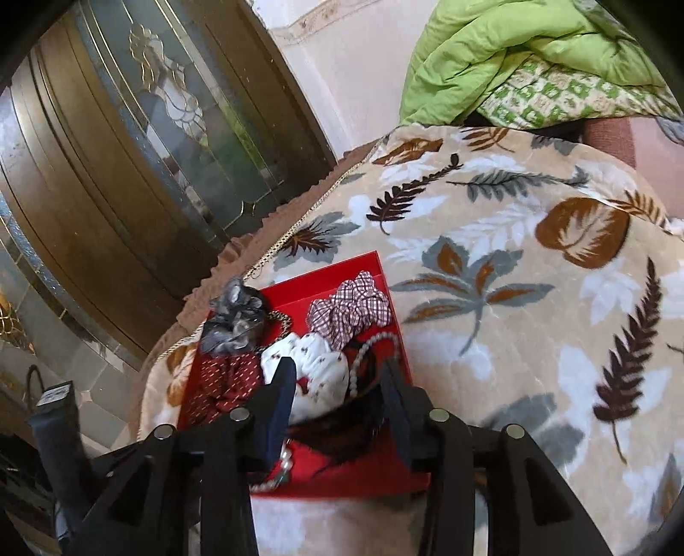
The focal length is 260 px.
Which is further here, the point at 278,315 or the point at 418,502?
the point at 278,315

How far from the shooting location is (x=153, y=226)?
1.931 feet

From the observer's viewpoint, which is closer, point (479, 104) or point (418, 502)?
point (418, 502)

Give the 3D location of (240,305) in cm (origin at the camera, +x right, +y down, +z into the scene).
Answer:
(-11.1, 1.1, 28.8)

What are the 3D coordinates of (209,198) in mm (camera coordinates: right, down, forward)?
(-391, -300, 698)

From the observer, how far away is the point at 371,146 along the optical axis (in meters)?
0.556

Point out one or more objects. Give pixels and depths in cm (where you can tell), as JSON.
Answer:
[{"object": "wood-and-glass door", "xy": [128, 150]}, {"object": "thin bead strand", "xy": [372, 351]}, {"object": "tray", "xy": [342, 274], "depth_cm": 30.4}]

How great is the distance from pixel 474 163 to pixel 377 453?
439 mm

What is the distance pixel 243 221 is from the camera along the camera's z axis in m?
0.804

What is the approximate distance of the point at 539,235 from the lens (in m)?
0.242

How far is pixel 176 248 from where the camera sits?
659mm

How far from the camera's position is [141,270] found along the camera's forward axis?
1.943 ft

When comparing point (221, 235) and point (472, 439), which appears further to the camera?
point (221, 235)

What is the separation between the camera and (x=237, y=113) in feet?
2.144

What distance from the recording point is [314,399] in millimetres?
187

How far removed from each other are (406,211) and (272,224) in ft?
0.886

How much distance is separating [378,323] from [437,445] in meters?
0.178

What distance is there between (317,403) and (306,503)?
0.088m
